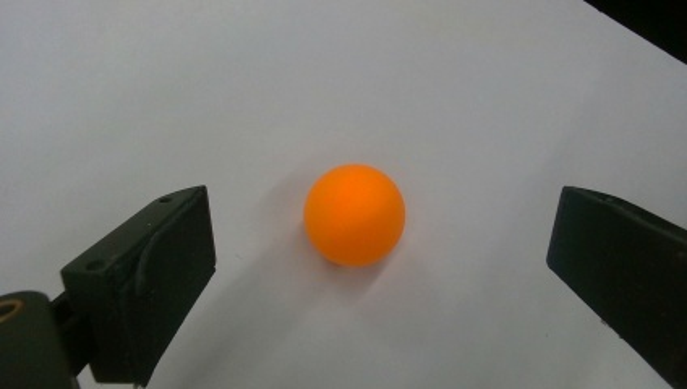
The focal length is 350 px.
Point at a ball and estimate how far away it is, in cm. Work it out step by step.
Pixel: (354, 216)
Endpoints: (354, 164), (354, 266)
Apparent size = 266 - 164 = 102 px
True size ≈ 3.9 cm
Distance = focal length * true size / apparent size = 350 * 3.9 / 102 = 13.4 cm
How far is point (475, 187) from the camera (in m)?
0.19
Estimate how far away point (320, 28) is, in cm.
21.1
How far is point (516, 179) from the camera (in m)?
0.19
